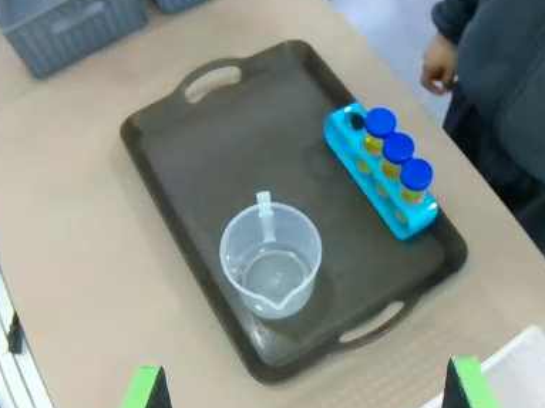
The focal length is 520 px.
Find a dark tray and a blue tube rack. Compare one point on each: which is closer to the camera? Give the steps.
Dark tray: at (239, 142), depth: about 65.7 cm
Blue tube rack: at (404, 218), depth: about 57.6 cm
Depths: 57.6 < 65.7
Closer to the camera: blue tube rack
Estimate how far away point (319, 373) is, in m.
0.55
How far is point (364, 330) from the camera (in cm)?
56.5
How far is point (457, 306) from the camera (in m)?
0.58
